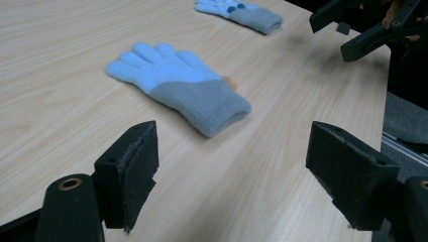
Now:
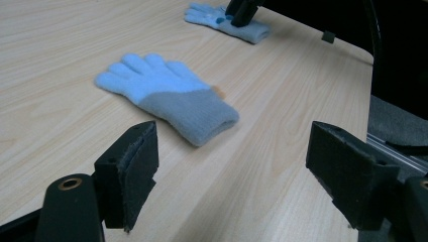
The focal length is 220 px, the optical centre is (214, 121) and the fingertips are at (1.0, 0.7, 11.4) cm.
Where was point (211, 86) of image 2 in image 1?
[222, 76]
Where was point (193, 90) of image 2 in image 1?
[204, 80]
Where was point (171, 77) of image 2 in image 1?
[182, 66]
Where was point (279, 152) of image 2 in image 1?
[291, 145]
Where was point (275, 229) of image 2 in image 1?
[286, 222]
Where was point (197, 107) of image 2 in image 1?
[209, 98]
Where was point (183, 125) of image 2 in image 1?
[194, 115]
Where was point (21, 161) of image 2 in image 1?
[35, 148]
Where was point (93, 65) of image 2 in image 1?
[104, 53]
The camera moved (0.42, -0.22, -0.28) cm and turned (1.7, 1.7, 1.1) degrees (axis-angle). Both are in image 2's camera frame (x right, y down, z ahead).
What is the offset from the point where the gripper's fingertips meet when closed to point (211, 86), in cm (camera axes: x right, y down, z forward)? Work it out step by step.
Match in image 1: (222, 76)
Lens distortion: small
With the camera's turn undone = (222, 76) rotated by (-1.7, -1.7, -1.1) degrees = (215, 83)
Disparity in x = 215 - 211 = 4 px, too small to triangulate
Depth ≈ 23.3 cm
Right of the camera = (x - centre x) × depth / focal length = (211 - 214) × 23.3 / 220 = -0.3 cm
Down from the camera = (y - centre y) × depth / focal length = (86 - 121) × 23.3 / 220 = -3.7 cm
From the fingertips = (right, down, depth) - fingertips = (-0.3, -3.7, 23.3) - (1.0, 0.7, 11.4) = (-1.3, -4.4, 11.9) cm
Would closing now pinch that exact spot? no
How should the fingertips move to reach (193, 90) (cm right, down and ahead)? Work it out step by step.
Match in image 1: (204, 80)
Lens distortion: small
With the camera's turn undone = (204, 80) rotated by (-1.7, -1.7, -1.1) degrees = (197, 87)
Disparity in x = 197 - 193 = 4 px, too small to triangulate
Depth ≈ 20.8 cm
Right of the camera = (x - centre x) × depth / focal length = (193 - 214) × 20.8 / 220 = -2.0 cm
Down from the camera = (y - centre y) × depth / focal length = (90 - 121) × 20.8 / 220 = -2.9 cm
From the fingertips = (right, down, depth) - fingertips = (-2.0, -2.9, 20.8) - (1.0, 0.7, 11.4) = (-3.0, -3.6, 9.4) cm
Would closing now pinch that exact spot? no
